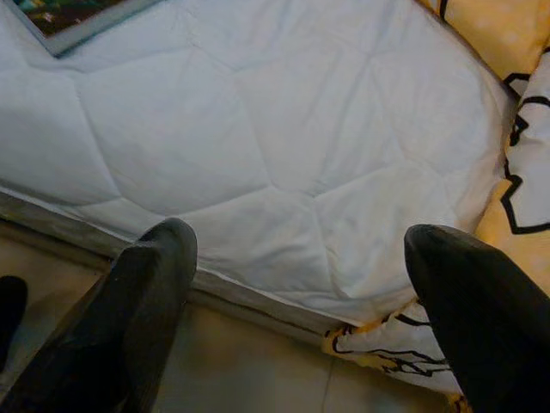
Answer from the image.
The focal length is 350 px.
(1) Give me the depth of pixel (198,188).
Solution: 26.3 cm.
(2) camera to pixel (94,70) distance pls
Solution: 24.5 cm.
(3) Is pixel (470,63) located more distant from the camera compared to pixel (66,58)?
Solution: Yes.
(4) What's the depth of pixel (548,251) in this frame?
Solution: 26.5 cm.
